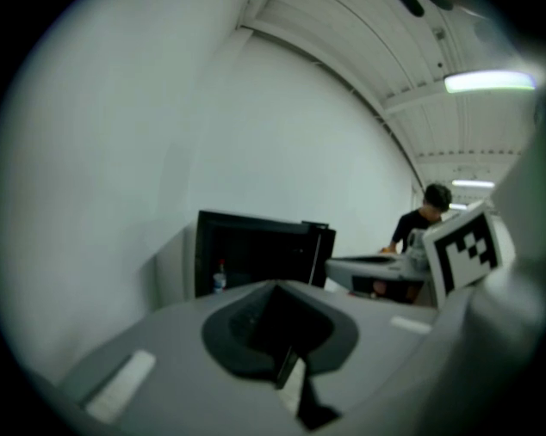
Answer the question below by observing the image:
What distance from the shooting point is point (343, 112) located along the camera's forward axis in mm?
1017

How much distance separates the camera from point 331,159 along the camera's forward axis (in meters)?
0.97

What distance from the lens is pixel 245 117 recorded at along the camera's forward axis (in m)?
0.66

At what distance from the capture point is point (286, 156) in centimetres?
79.5

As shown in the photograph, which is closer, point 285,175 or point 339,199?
point 285,175

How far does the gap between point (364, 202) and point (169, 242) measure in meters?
1.67

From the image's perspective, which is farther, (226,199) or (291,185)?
(291,185)

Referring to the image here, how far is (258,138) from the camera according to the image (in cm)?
70.9

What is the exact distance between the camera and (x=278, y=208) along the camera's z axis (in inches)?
31.59

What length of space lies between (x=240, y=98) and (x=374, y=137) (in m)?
1.70

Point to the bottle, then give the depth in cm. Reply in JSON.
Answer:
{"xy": [220, 279], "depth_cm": 55.1}

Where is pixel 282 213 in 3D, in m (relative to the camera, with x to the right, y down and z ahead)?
(0.057, -0.027, 0.817)

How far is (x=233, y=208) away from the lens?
68.9 centimetres

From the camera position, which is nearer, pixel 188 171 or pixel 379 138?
pixel 188 171

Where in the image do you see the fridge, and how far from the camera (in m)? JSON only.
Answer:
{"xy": [255, 251], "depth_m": 0.670}

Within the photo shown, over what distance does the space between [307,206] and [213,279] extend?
0.73 meters

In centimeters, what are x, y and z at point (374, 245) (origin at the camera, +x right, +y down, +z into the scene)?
(131.3, 36.0, 142.0)

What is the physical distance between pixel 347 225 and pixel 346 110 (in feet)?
4.07

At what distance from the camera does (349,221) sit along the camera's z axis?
112.3 centimetres
